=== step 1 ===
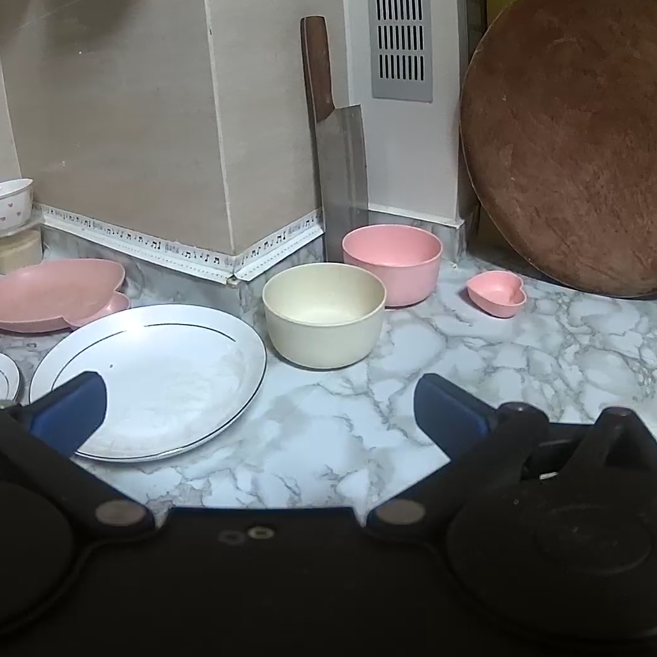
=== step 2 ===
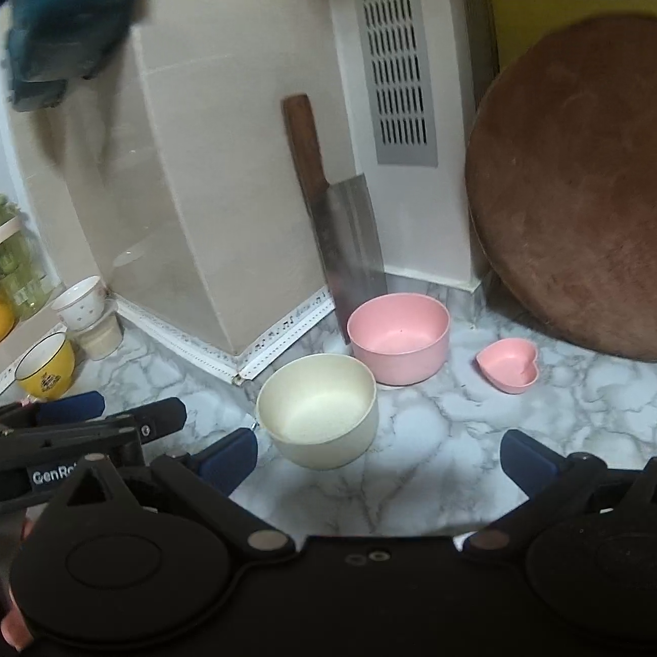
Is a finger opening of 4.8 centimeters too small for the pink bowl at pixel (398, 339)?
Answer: yes
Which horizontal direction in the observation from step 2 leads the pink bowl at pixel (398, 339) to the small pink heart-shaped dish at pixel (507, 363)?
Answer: right
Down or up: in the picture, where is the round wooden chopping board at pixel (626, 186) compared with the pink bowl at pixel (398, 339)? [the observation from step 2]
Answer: up
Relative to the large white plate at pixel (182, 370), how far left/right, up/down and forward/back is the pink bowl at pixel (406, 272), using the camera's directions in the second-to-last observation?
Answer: right 21.7 centimeters, up 8.8 centimeters, forward 4.4 centimeters
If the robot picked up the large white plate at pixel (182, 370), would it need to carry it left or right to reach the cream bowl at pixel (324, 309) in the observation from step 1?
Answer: right
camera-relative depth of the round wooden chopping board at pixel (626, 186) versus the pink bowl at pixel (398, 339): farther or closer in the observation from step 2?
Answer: closer
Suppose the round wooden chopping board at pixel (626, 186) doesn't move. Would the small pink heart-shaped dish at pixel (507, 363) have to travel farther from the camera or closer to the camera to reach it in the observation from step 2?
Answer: closer
